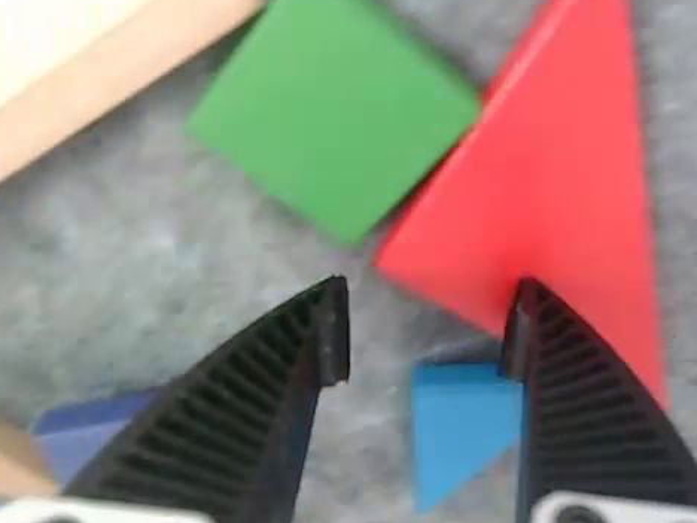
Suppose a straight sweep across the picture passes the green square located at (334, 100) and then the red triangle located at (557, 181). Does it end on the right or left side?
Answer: Right.
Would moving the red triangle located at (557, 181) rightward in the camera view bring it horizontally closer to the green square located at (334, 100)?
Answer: No.
